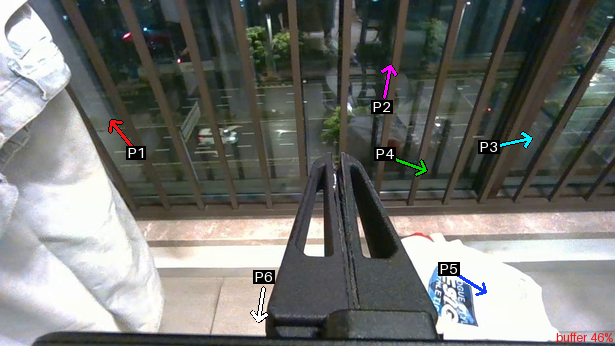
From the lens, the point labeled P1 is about 96.7 centimeters away.
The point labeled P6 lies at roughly 119.3 centimeters from the camera.
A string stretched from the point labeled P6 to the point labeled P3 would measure 113.1 centimeters.
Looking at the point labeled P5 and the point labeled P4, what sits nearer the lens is the point labeled P5.
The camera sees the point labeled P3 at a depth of 98.5 centimeters.
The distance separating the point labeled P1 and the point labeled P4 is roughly 103.1 centimeters.
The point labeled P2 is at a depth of 81.6 centimeters.
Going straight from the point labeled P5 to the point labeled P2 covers 67.3 centimeters.
